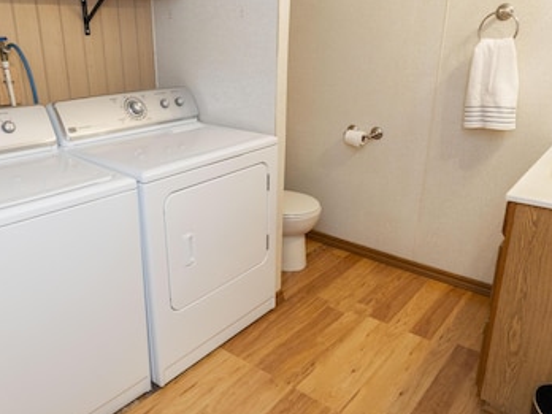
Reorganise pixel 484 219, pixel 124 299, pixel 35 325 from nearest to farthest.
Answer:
pixel 35 325 → pixel 124 299 → pixel 484 219

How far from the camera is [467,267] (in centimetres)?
259

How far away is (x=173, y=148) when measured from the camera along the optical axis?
1.84m

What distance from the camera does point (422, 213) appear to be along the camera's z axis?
2.65 meters

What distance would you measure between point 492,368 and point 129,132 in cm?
167

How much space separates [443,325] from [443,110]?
3.48 ft

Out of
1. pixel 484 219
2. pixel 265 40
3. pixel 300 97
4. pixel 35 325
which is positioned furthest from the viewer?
pixel 300 97

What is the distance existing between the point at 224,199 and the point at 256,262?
424 millimetres

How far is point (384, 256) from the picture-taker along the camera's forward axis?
2.87m

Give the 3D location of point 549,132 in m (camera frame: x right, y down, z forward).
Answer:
(1.20, -0.33, 2.17)

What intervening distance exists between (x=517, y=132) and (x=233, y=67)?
134 cm

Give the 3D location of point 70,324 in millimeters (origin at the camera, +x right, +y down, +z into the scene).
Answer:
(-644, 367, 1446)

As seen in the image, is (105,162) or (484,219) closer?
(105,162)

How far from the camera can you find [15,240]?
1.25 meters

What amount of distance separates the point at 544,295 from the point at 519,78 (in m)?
1.10

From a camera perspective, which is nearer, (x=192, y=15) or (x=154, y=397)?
(x=154, y=397)

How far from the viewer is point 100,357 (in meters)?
1.58

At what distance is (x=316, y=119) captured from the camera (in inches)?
114

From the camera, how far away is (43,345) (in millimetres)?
1386

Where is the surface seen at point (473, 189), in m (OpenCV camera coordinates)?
(0.99, -0.09, 2.45)

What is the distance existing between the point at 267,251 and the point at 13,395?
119 centimetres

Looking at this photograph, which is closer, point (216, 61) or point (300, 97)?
point (216, 61)

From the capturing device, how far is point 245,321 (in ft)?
7.26
